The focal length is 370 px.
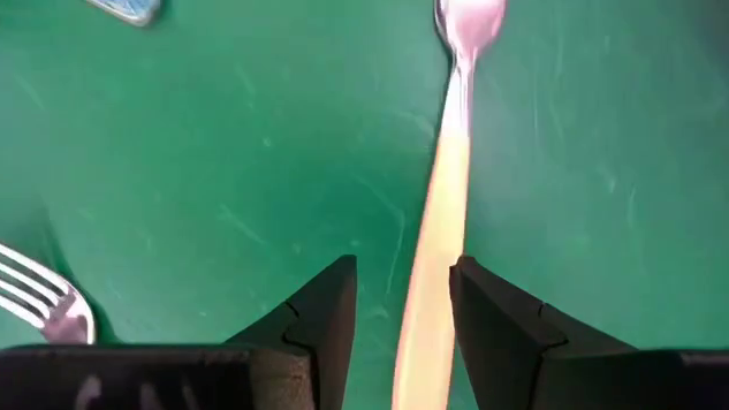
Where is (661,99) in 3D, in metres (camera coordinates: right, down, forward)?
(0.101, -0.036, 0.125)

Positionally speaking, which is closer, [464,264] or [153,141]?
[464,264]

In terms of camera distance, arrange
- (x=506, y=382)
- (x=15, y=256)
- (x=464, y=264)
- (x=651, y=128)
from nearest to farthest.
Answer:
(x=506, y=382)
(x=464, y=264)
(x=651, y=128)
(x=15, y=256)

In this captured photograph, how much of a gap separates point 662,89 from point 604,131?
2.3cm

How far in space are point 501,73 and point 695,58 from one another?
6.4 centimetres

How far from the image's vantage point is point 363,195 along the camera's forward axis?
0.136m

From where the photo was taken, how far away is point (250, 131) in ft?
0.448

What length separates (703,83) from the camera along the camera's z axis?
12.3cm

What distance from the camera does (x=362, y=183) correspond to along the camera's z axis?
0.135 meters

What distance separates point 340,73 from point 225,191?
0.061 meters

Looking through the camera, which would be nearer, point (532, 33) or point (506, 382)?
point (506, 382)

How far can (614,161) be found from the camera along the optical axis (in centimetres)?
12.7

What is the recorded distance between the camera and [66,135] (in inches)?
5.59

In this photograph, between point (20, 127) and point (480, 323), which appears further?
point (20, 127)

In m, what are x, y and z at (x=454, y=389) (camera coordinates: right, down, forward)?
(0.034, 0.070, 0.139)

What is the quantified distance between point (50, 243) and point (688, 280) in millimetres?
239

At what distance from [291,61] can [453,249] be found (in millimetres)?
87

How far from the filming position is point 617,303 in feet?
0.430

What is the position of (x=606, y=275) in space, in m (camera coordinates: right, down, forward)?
(0.086, 0.025, 0.131)

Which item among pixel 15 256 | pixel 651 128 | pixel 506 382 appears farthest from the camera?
pixel 15 256

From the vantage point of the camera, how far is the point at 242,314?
0.143 metres

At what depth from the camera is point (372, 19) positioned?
0.425 ft

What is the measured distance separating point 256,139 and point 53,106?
8.0cm
